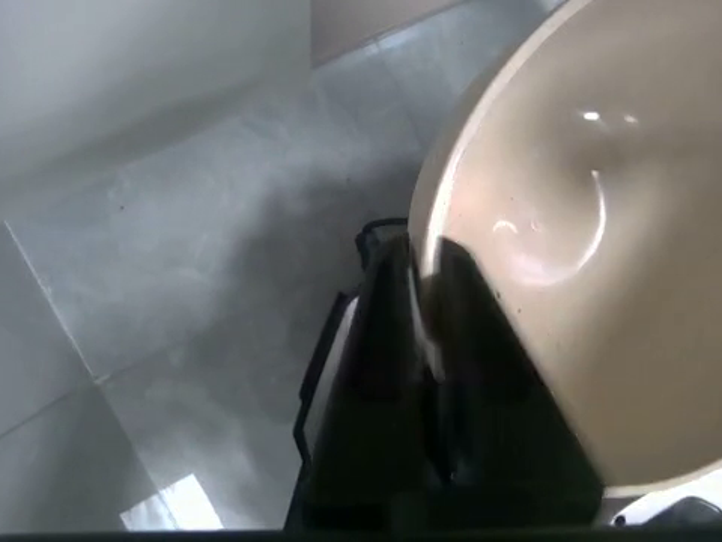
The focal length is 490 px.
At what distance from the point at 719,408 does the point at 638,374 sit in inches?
0.95

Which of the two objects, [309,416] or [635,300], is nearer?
[635,300]

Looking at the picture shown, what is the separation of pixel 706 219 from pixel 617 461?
0.279ft

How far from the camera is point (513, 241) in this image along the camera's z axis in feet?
0.526

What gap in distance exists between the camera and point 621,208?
0.163 m

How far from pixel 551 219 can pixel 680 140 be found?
0.047 meters

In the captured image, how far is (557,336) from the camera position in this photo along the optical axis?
167mm

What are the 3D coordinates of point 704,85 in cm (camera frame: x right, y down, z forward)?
(10.1, -5.5, 13.7)

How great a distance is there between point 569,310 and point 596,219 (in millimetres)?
33

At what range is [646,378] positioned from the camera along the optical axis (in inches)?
6.13

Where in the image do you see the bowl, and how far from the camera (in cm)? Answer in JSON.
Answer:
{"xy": [658, 225], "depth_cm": 16.2}

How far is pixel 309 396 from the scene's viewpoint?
510 millimetres

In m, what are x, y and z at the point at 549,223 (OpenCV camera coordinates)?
(0.064, -0.016, 0.162)

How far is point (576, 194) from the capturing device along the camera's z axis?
6.39 inches

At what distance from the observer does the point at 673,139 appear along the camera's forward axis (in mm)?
151

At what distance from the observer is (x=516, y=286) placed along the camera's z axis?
0.165 m
